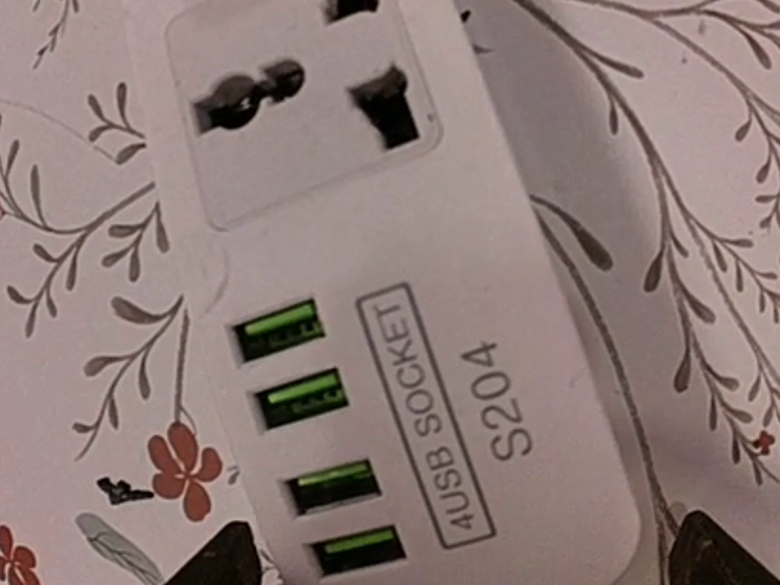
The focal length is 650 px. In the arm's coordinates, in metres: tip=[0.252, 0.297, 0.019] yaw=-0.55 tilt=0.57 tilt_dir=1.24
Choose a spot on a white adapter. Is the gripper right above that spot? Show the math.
White adapter: at (422, 441)
Where the gripper would land: (463, 554)
Offset right in the image ≈ -0.002 m
Offset up in the image ≈ 0.024 m
Image right, in the arm's axes = (cos(yaw), sin(yaw)) = (cos(-0.55), sin(-0.55)) = (0.853, -0.523)
Image up, in the arm's axes = (-sin(yaw), cos(yaw)) = (0.523, 0.853)
Move = offset right × image right + offset up × image up = -0.002 × (0.853, -0.523) + 0.024 × (0.523, 0.853) = (0.011, 0.022) m
New position = tip + move = (0.252, 0.297) + (0.011, 0.022) = (0.263, 0.319) m
Length of the move = √(0.011² + 0.022²) = 0.025 m
Lined up (within 0.02 m)? 0.025 ≥ 0.02, so no
